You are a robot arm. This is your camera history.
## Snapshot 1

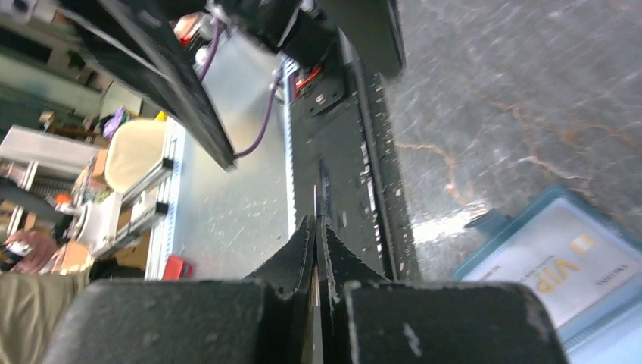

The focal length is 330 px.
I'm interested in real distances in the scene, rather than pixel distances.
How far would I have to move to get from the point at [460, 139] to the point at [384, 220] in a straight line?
10.4 centimetres
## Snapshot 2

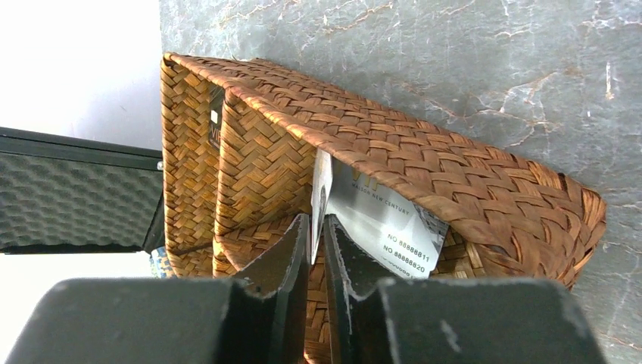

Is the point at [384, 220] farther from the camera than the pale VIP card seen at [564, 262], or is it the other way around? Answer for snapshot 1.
the point at [384, 220]
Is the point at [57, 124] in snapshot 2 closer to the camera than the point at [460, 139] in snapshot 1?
no
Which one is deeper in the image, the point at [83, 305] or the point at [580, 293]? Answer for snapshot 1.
the point at [580, 293]
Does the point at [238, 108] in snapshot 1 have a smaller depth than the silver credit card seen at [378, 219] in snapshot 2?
no
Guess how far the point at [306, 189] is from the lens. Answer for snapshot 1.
40.9 centimetres
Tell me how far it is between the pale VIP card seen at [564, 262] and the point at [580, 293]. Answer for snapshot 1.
2.0 centimetres
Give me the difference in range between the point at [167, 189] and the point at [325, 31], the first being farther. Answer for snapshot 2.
6.4 centimetres
